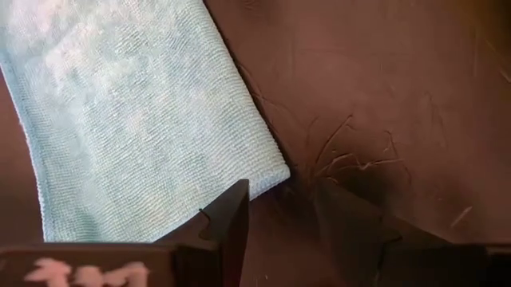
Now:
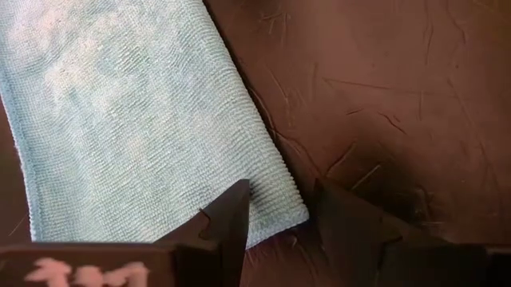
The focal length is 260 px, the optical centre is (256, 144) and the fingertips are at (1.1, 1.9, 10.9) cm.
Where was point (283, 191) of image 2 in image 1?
[268, 153]
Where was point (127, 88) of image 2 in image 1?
[127, 69]
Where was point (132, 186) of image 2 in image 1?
[134, 158]
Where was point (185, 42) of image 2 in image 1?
[182, 27]
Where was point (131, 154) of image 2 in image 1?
[132, 129]
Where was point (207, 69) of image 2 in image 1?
[203, 51]
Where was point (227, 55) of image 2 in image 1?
[219, 38]
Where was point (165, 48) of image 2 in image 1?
[163, 32]
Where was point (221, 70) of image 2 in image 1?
[215, 51]
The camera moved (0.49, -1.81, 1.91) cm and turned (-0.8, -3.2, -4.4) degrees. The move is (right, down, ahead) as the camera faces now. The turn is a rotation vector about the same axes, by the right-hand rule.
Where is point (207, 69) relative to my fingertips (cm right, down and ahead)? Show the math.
Same point in image 1: (203, 51)
Lens distortion: small
Corrected for the turn = (203, 51) rotated by (0.8, 3.2, 4.4) degrees = (225, 45)
Parallax in y = 45 - 69 = -24 px
Pixels from centre = 45 - 144 = -99 px
Depth = (focal length * move down - pixels from centre * move ahead) / parallax = (260 * (-1.81) - (-99) * 1.91) / (-24) = (-470.6 - (-189.09)) / (-24) = -281.51 / (-24) = 11.7 cm
Right of the camera = (x - centre x) * depth / focal length = (207 - 256) * 11.7 / 260 = -2.2 cm
Down from the camera = (y - centre y) * depth / focal length = (69 - 144) * 11.7 / 260 = -3.4 cm
From the fingertips = (right, down, depth) - fingertips = (-2.2, -3.4, 11.7) - (1.1, 1.9, 10.9) = (-3.3, -5.3, 0.8) cm
If I closed now, would that point be between the fingertips? no
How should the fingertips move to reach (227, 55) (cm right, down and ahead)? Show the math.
Same point in image 1: (219, 38)
Lens distortion: small
Corrected for the turn = (219, 38) rotated by (0.8, 3.2, 4.4) degrees = (242, 32)
Parallax in y = 32 - 55 = -23 px
Pixels from centre = 32 - 144 = -112 px
Depth = (focal length * move down - pixels from centre * move ahead) / parallax = (260 * (-1.81) - (-112) * 1.91) / (-23) = (-470.6 - (-213.92)) / (-23) = -256.68 / (-23) = 11.2 cm
Right of the camera = (x - centre x) * depth / focal length = (227 - 256) * 11.2 / 260 = -1.2 cm
Down from the camera = (y - centre y) * depth / focal length = (55 - 144) * 11.2 / 260 = -3.8 cm
From the fingertips = (right, down, depth) - fingertips = (-1.2, -3.8, 11.2) - (1.1, 1.9, 10.9) = (-2.3, -5.7, 0.3) cm
If I closed now, would that point be between the fingertips? no
